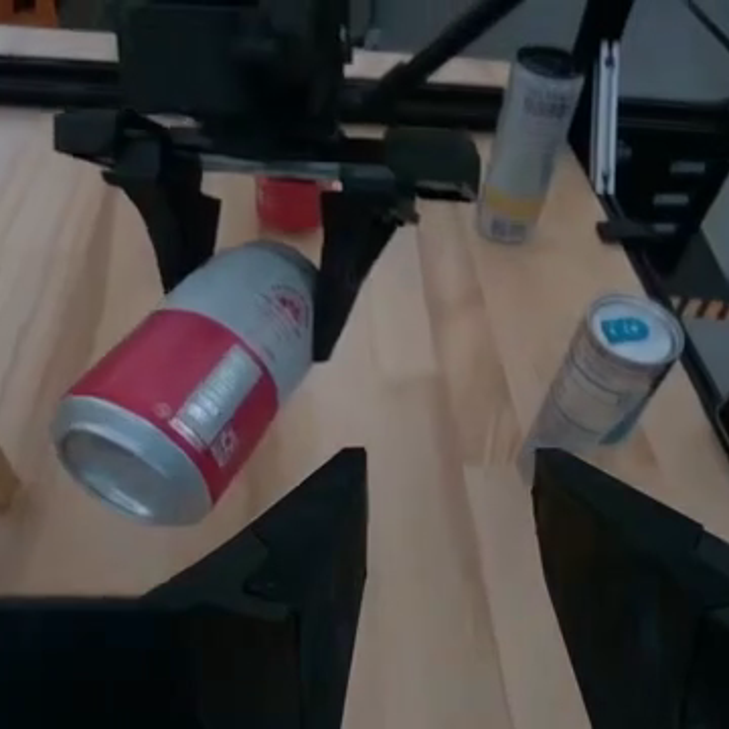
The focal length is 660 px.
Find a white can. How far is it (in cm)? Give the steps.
Pixel: (628, 341)
Edge pixels: (563, 363), (647, 402)
Apparent size = √((647 − 563)² + (402 − 363)²) = 93 px
Real size ≈ 4.9 cm
Depth = focal length × real size ÷ apparent size = 660 × 4.9 ÷ 93 = 34.8 cm
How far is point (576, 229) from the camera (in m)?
0.64
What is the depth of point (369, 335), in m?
0.51
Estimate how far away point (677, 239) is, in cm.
86.9
